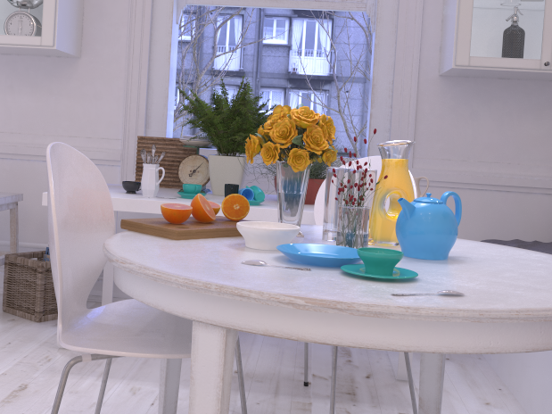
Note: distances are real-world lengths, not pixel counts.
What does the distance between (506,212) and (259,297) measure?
285 centimetres

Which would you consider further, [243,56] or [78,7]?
[243,56]

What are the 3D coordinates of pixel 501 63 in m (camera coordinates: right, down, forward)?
(0.98, -0.62, 3.47)

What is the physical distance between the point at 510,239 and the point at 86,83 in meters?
2.24

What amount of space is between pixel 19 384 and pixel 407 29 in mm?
2421

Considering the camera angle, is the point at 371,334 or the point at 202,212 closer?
the point at 371,334

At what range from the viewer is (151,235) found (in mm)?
1890

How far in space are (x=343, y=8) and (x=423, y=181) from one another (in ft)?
3.16

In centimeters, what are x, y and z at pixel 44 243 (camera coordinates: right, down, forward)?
(-120, 19, 405)

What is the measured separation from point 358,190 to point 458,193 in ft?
7.18

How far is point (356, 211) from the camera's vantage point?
181 cm

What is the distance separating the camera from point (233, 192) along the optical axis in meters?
2.99

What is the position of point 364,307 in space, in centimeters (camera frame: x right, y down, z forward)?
(14, 16, 127)

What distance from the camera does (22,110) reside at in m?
4.00

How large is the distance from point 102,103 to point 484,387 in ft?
7.37

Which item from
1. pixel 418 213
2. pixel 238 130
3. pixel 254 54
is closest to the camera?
pixel 418 213

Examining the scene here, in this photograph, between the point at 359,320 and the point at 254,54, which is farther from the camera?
the point at 254,54

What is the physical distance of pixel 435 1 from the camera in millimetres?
3849

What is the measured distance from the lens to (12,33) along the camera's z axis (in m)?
3.57

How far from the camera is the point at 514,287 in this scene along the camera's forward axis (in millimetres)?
1522

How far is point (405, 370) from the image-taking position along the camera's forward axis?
3.02 metres

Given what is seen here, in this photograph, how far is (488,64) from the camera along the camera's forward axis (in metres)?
3.48

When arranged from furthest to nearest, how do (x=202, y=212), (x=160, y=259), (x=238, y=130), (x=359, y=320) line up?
(x=238, y=130), (x=202, y=212), (x=160, y=259), (x=359, y=320)
